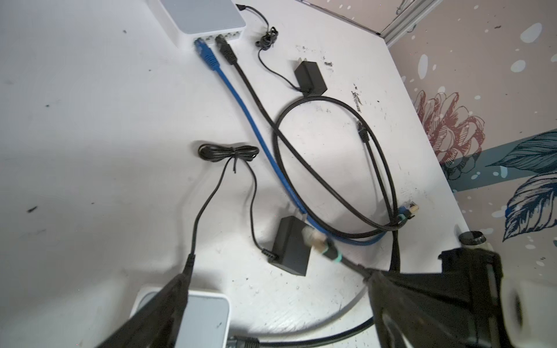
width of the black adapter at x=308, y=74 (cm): 3.9
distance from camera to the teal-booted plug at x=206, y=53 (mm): 232
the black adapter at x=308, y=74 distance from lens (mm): 308
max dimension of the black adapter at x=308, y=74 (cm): 5.6
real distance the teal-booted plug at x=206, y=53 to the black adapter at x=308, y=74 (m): 0.154
